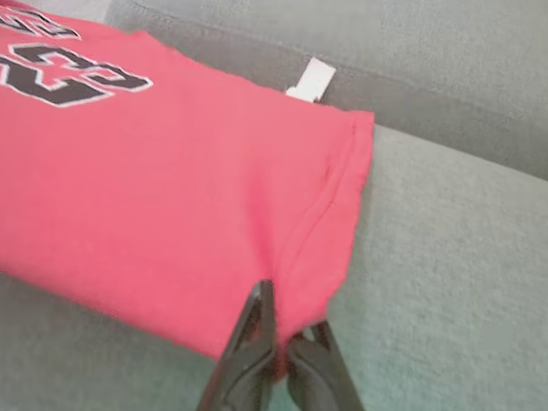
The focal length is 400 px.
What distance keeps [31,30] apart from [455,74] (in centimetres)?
34.0

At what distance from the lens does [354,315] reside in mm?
158

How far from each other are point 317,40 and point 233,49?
3.10 inches

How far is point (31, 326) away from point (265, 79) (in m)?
0.317

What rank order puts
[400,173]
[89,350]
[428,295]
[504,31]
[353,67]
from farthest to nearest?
1. [504,31]
2. [353,67]
3. [400,173]
4. [428,295]
5. [89,350]

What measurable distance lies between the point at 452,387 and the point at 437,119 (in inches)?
11.58

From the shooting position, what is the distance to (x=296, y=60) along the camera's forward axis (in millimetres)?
391

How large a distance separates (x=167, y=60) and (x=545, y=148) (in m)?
0.342

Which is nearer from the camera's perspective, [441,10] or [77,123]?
[77,123]

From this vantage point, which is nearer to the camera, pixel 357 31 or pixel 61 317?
pixel 61 317

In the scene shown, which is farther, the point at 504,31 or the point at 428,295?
the point at 504,31

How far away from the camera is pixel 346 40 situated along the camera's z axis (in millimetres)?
392

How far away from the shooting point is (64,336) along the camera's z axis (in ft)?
0.446

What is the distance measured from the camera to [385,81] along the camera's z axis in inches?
15.07

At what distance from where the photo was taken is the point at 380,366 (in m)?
0.145

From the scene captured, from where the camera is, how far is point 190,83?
24.9cm

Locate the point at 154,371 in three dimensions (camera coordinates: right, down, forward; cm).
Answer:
(-4.1, 5.7, 13.2)

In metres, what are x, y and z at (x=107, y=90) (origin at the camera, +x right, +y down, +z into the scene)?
(-0.088, -0.060, 0.221)

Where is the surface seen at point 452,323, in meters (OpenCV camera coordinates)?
(0.076, 0.050, 0.164)

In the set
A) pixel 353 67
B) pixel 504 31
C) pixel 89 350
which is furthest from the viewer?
pixel 504 31

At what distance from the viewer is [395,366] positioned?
0.478ft

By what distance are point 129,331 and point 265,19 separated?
340 millimetres

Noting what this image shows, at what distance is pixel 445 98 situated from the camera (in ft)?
1.242
